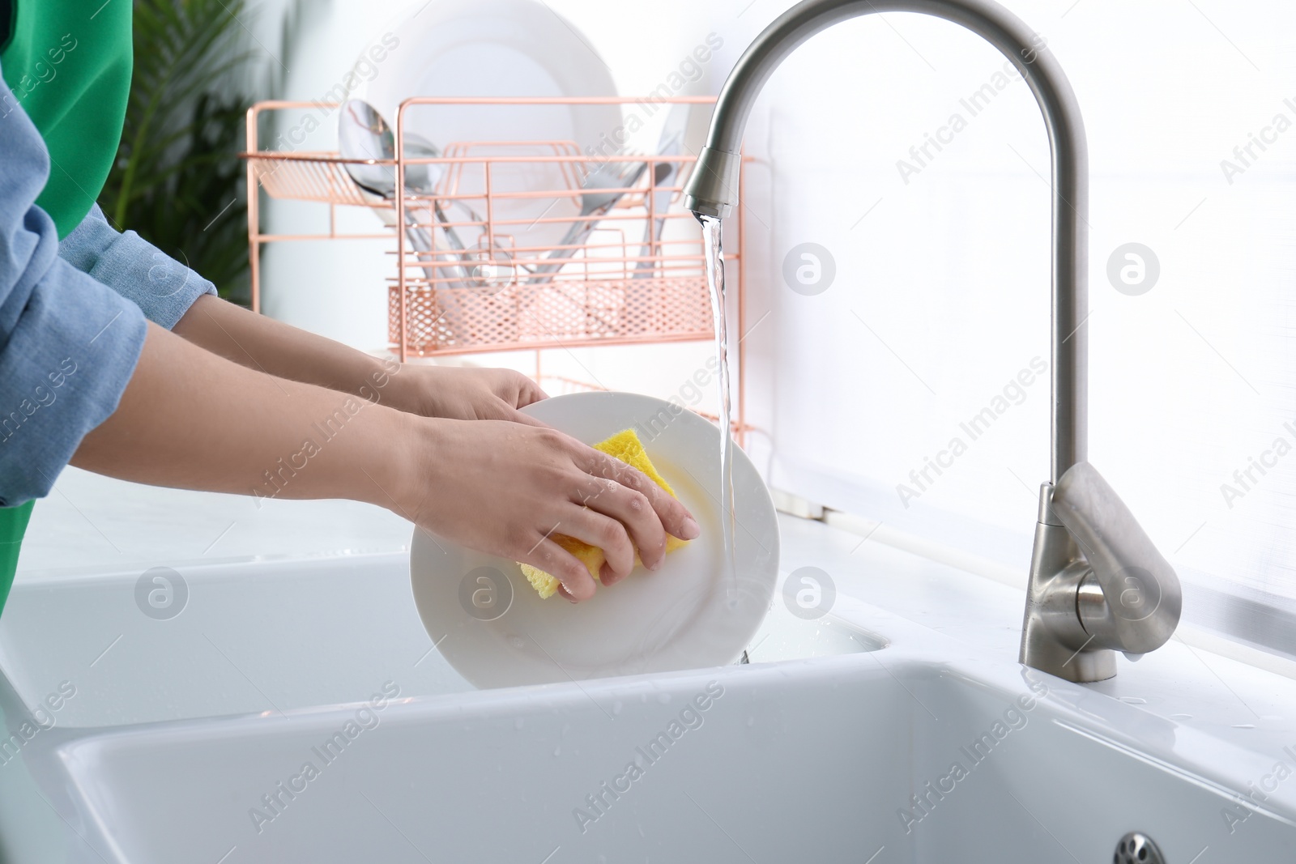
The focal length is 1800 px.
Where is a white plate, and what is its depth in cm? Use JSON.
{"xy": [635, 602], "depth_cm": 93.1}
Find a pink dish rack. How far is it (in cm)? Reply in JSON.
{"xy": [502, 248], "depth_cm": 134.7}
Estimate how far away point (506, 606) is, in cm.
94.2
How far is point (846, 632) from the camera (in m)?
0.965
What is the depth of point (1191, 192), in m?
0.956
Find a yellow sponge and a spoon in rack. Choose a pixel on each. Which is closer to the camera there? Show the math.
Yellow sponge: pixel (586, 551), depth ≈ 88.2 cm
Spoon in rack: pixel (382, 179), depth ≈ 141.1 cm
Comparison: 88.2 < 141.1
Closer: yellow sponge
